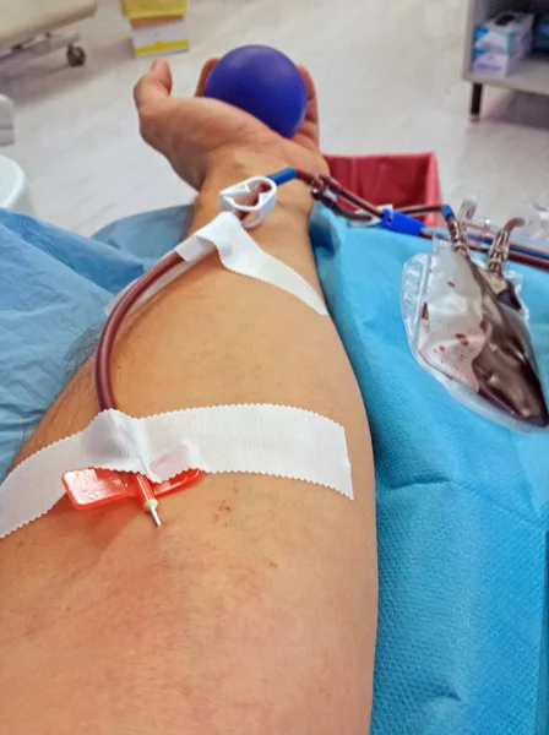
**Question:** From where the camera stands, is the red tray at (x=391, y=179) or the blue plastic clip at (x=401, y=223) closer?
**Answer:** The blue plastic clip is closer to the camera.

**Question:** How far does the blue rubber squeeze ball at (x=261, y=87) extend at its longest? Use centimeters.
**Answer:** Probably 6.2 centimeters.

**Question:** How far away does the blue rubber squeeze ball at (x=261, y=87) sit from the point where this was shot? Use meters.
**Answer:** I'd estimate 0.653 meters.

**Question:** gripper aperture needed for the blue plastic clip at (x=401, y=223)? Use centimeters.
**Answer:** Around 1.0 centimeters, I'd say.

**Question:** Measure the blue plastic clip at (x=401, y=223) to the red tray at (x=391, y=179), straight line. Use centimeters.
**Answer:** Roughly 19.9 centimeters in a straight line.

